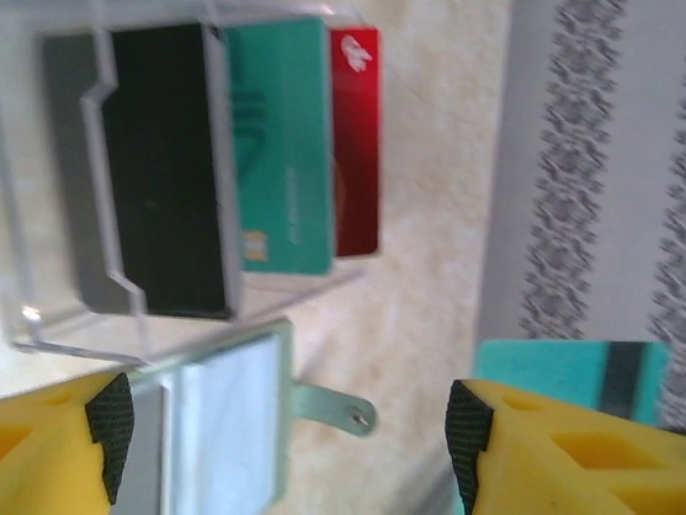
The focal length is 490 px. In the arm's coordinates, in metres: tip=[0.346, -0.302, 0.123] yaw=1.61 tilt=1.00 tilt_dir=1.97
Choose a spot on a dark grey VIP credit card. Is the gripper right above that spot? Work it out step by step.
Dark grey VIP credit card: at (166, 129)
Spot straight below the gripper: (18, 301)
Offset right in the picture ≈ 0.023 m
Offset up in the picture ≈ 0.053 m
Picture right, in the arm's axes = (cos(yaw), sin(yaw)) = (cos(1.61), sin(1.61)) = (-0.039, 0.999)
Picture up, in the arm's axes = (-sin(yaw), cos(yaw)) = (-0.999, -0.039)
Move = offset right · picture right + offset up · picture up = 0.023 · (-0.039, 0.999) + 0.053 · (-0.999, -0.039) = (-0.054, 0.021) m
New position = tip + move = (0.346, -0.302) + (-0.054, 0.021) = (0.292, -0.281) m
Length of the move = √((-0.054)² + 0.021²) = 0.058 m
Lined up (within 0.02 m)? 0.058 ≥ 0.02, so no
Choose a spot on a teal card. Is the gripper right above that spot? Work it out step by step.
Teal card: at (278, 58)
Spot straight below the gripper: (18, 301)
Offset right in the picture ≈ 0.060 m
Offset up in the picture ≈ 0.077 m
Picture right, in the arm's axes = (cos(yaw), sin(yaw)) = (cos(1.61), sin(1.61)) = (-0.039, 0.999)
Picture up, in the arm's axes = (-sin(yaw), cos(yaw)) = (-0.999, -0.039)
Move = offset right · picture right + offset up · picture up = 0.060 · (-0.039, 0.999) + 0.077 · (-0.999, -0.039) = (-0.079, 0.057) m
New position = tip + move = (0.346, -0.302) + (-0.079, 0.057) = (0.267, -0.245) m
Length of the move = √((-0.079)² + 0.057²) = 0.097 m
Lined up (within 0.02 m)? 0.097 ≥ 0.02, so no
